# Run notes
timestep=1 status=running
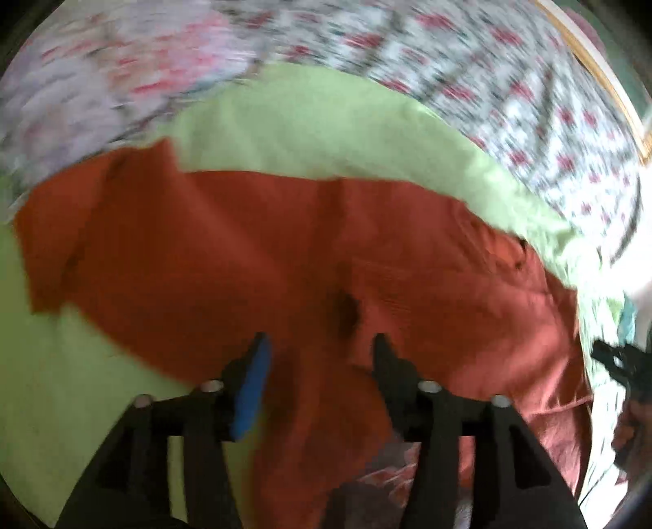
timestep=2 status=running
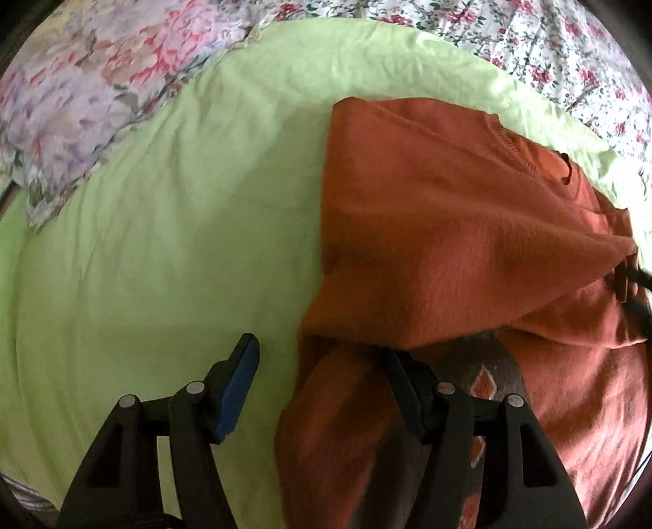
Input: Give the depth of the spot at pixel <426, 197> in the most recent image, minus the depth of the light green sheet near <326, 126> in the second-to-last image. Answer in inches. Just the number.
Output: -5.5
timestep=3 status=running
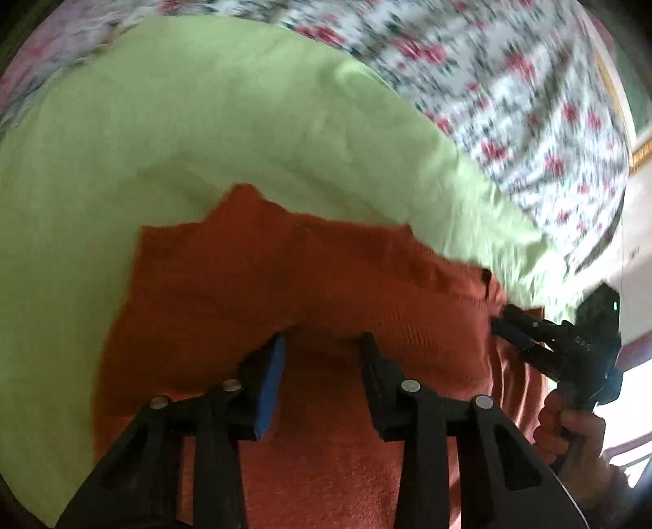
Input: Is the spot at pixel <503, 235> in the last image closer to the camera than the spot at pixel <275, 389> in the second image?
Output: No.
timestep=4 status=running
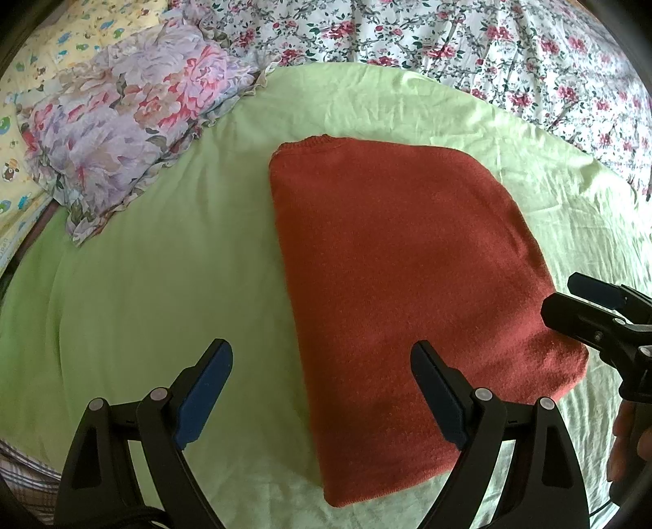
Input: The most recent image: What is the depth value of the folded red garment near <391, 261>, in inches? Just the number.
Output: 7.3
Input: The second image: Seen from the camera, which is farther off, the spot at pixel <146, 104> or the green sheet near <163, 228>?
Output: spot at pixel <146, 104>
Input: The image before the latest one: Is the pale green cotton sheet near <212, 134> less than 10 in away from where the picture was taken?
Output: Yes.
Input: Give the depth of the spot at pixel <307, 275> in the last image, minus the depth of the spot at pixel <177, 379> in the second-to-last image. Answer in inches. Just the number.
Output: 4.0
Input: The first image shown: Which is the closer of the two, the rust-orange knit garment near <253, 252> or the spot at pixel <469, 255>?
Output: rust-orange knit garment near <253, 252>
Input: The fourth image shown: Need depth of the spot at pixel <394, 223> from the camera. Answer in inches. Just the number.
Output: 7.9
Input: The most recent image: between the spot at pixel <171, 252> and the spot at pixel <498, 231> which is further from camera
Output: spot at pixel <171, 252>
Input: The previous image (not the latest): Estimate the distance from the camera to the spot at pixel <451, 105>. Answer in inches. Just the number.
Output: 8.9
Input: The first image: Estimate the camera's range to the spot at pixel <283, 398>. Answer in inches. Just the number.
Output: 5.2
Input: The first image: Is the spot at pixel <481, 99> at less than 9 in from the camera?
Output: No.
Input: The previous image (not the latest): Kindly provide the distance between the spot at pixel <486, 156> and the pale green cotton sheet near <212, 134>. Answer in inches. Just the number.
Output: 14.0
